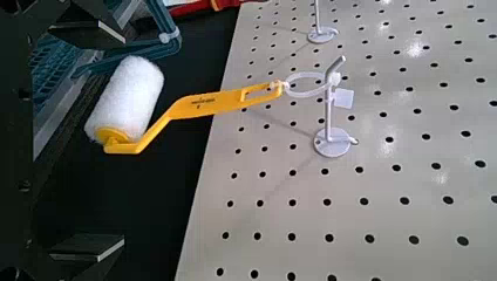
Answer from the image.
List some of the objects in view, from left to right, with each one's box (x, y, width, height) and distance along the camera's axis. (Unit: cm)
- yellow paint roller: [84, 56, 200, 99], 19.5 cm
- white metal hook: [307, 0, 32, 43], 33.4 cm
- white metal hook: [314, 56, 45, 101], 23.6 cm

